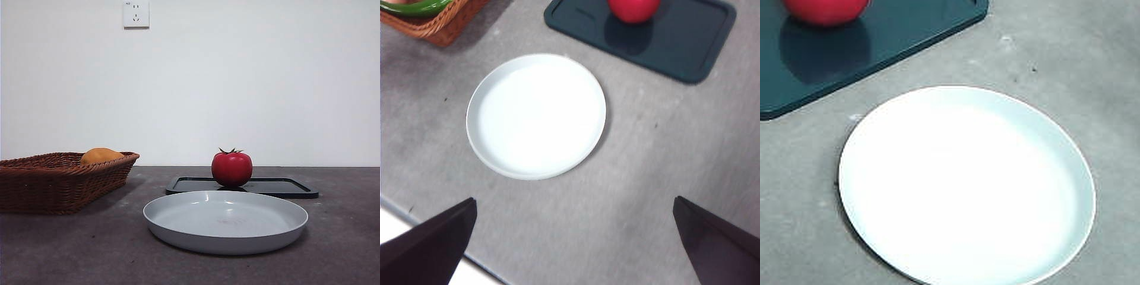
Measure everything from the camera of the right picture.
Is the point at (923, 277) nearer the camera than the point at (848, 18), or is it the reverse?
Answer: the point at (923, 277)
Camera-to-point at (900, 154) range (inches)?
Answer: approximately 18.4in
Find the distance between the point at (803, 102) and the camera. In inches, please.
Answer: approximately 19.4in
From this vantage point, how far off is the point at (830, 199) (inches)?
Answer: approximately 17.1in
How far is the point at (773, 272) from where the picture was taken (inches)?
Answer: approximately 15.4in
What depth would a depth sensor at the camera report for the point at (869, 54) (inches)?
Answer: approximately 21.1in
how far apart the point at (773, 272) and the point at (803, 102)
In inches, please.
Answer: approximately 6.1in
